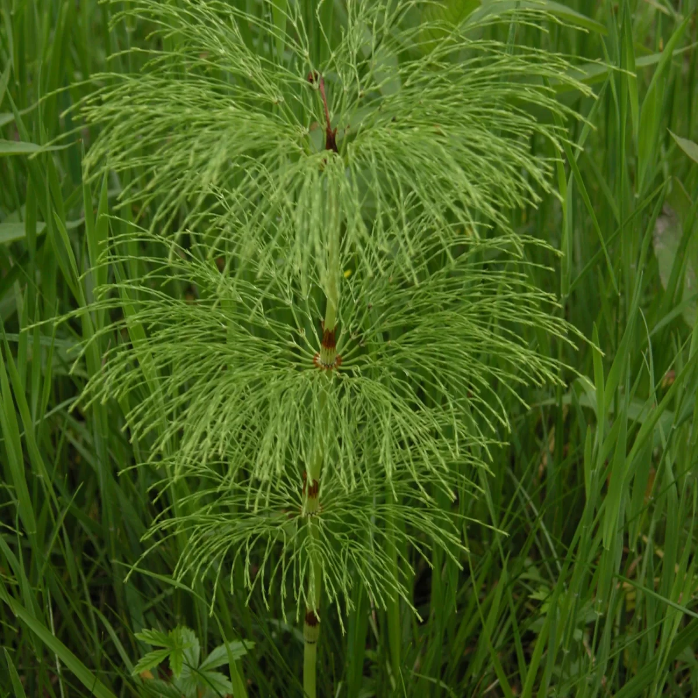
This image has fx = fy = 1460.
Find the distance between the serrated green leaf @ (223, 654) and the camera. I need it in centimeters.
53.5 cm.
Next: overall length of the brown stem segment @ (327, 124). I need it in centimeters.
2.6 cm.
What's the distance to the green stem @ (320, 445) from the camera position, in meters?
0.481 m.
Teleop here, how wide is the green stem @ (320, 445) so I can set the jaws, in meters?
0.004 m.
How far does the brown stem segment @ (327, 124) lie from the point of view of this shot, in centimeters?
44.7 cm.
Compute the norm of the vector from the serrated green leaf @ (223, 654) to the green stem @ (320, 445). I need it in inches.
4.0 in.
